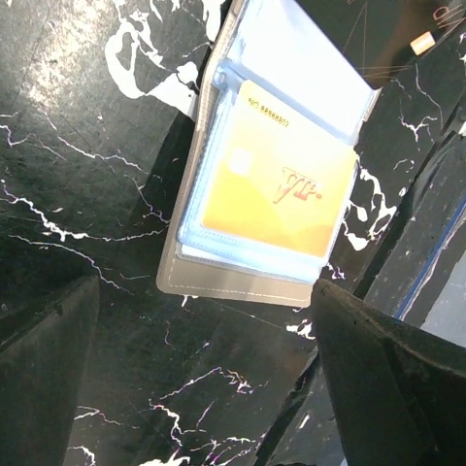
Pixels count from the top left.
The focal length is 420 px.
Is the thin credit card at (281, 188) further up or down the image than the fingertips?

In the image, the thin credit card at (281, 188) appears further up.

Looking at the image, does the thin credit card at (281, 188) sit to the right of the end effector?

Yes.

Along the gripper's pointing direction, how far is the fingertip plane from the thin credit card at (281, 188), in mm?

45 millimetres along the approach axis.

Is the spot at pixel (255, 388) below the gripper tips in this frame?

Yes.

